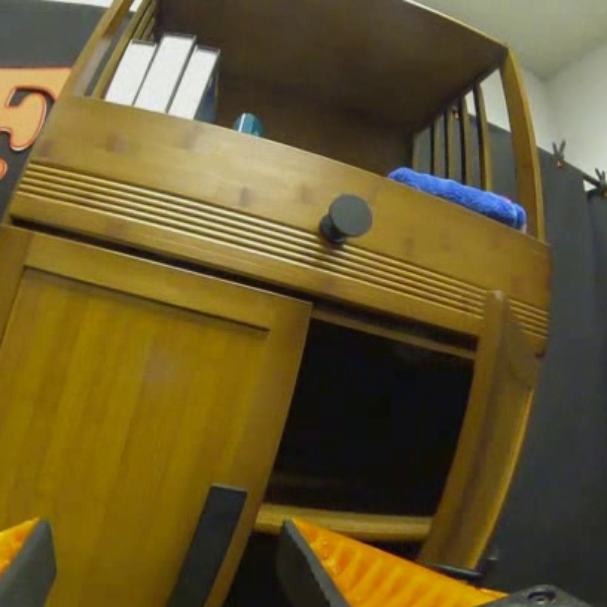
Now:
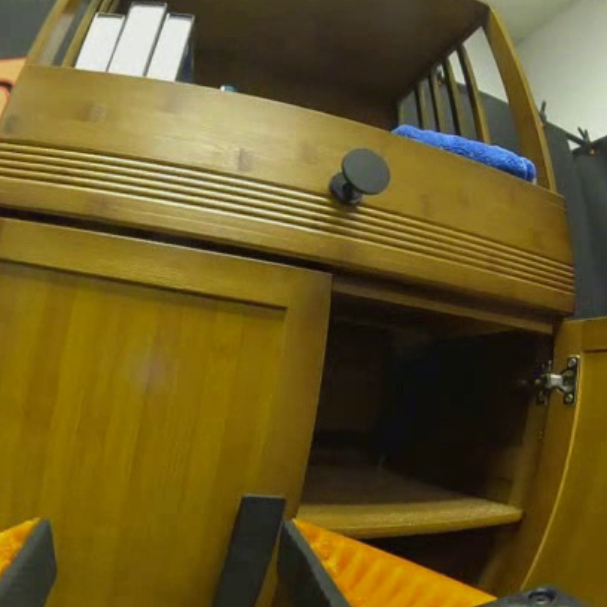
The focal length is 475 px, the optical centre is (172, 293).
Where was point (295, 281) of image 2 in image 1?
[279, 307]
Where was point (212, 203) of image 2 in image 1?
[214, 233]
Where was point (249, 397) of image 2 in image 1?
[226, 403]
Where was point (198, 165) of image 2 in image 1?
[205, 199]
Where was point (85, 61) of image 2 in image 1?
[115, 92]
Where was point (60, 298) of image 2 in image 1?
[76, 305]
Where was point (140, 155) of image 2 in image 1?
[156, 186]
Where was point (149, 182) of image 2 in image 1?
[162, 211]
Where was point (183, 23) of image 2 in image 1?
[209, 56]
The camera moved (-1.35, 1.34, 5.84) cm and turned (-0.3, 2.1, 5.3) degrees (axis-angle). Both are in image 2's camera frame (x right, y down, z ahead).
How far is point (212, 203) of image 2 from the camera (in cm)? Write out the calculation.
In image 1: (214, 233)
Lens distortion: too large to triangulate
Depth by eye ≈ 33.3 cm
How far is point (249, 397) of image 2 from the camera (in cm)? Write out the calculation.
In image 1: (226, 403)
Lens distortion: too large to triangulate
Depth by eye ≈ 31.7 cm
